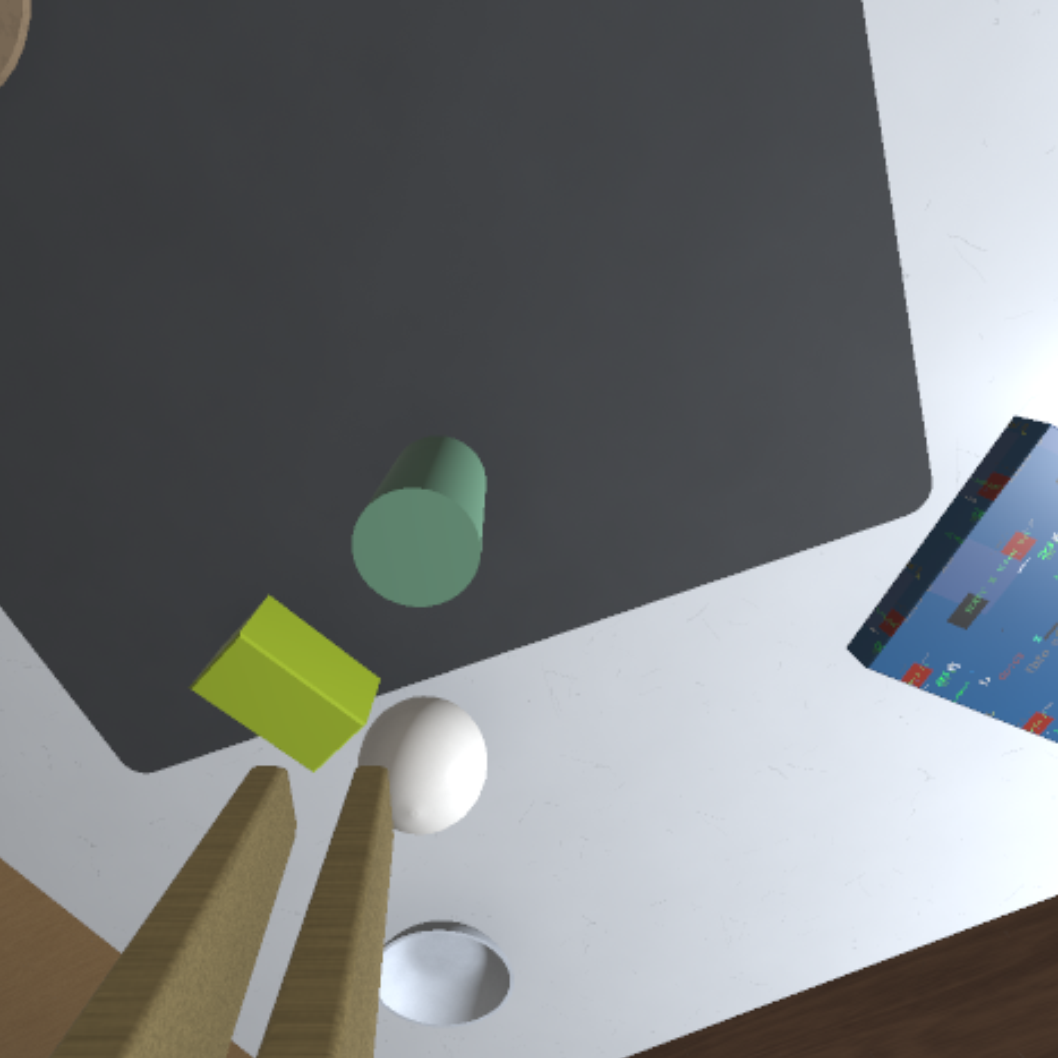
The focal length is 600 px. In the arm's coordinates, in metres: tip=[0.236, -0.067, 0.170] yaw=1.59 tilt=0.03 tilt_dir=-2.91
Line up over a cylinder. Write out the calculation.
Cylinder: at (424, 524)
Spot straight below the gripper: (419, 531)
Error right in the picture ≈ 0.002 m
Error up in the picture ≈ 0.003 m
Picture right, in the arm's axes = (cos(yaw), sin(yaw)) = (cos(1.59), sin(1.59)) = (-0.019, 1.000)
Picture up, in the arm's axes = (-sin(yaw), cos(yaw)) = (-1.000, -0.019)
Move = error right × picture right + error up × picture up = 0.002 × (-0.019, 1.000) + 0.003 × (-1.000, -0.019) = (-0.003, 0.002) m
Target = tip + move = (0.236, -0.067) + (-0.003, 0.002) = (0.233, -0.065) m
Distance to move = √((-0.003)² + 0.002²) = 0.004 m
Lined up to begin with (within 0.02 m)? 0.004 < 0.02, so yes
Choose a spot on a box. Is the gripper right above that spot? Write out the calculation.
Box: at (1043, 581)
Spot straight below the gripper: (419, 531)
Error right in the picture ≈ 0.305 m
Error up in the picture ≈ -0.052 m
Picture right, in the arm's axes = (cos(yaw), sin(yaw)) = (cos(1.59), sin(1.59)) = (-0.019, 1.000)
Picture up, in the arm's axes = (-sin(yaw), cos(yaw)) = (-1.000, -0.019)
Move = error right × picture right + error up × picture up = 0.305 × (-0.019, 1.000) + (-0.052) × (-1.000, -0.019) = (0.046, 0.306) m
Target = tip + move = (0.236, -0.067) + (0.046, 0.306) = (0.282, 0.239) m
Distance to move = √(0.046² + 0.306²) = 0.309 m
Lined up (within 0.02 m)? 0.309 ≥ 0.02, so no
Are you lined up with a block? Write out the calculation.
Block: at (288, 685)
Spot straight below the gripper: (419, 531)
Error right in the picture ≈ -0.076 m
Error up in the picture ≈ -0.102 m
Picture right, in the arm's axes = (cos(yaw), sin(yaw)) = (cos(1.59), sin(1.59)) = (-0.019, 1.000)
Picture up, in the arm's axes = (-sin(yaw), cos(yaw)) = (-1.000, -0.019)
Move = error right × picture right + error up × picture up = -0.076 × (-0.019, 1.000) + (-0.102) × (-1.000, -0.019) = (0.103, -0.074) m
Target = tip + move = (0.236, -0.067) + (0.103, -0.074) = (0.339, -0.141) m
Distance to move = √(0.103² + (-0.074)²) = 0.127 m
Lined up (within 0.02 m)? 0.127 ≥ 0.02, so no
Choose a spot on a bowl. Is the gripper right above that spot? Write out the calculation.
Bowl: at (445, 975)
Spot straight below the gripper: (419, 531)
Error right in the picture ≈ -0.008 m (as if seen from straight overhead; perspective puts the point's pixel right of the landing spot)
Error up in the picture ≈ -0.380 m
Picture right, in the arm's axes = (cos(yaw), sin(yaw)) = (cos(1.59), sin(1.59)) = (-0.019, 1.000)
Picture up, in the arm's axes = (-sin(yaw), cos(yaw)) = (-1.000, -0.019)
Move = error right × picture right + error up × picture up = -0.008 × (-0.019, 1.000) + (-0.380) × (-1.000, -0.019) = (0.380, -0.001) m
Target = tip + move = (0.236, -0.067) + (0.380, -0.001) = (0.616, -0.068) m
Distance to move = √(0.380² + (-0.001)²) = 0.380 m
Lined up (within 0.02 m)? 0.380 ≥ 0.02, so no
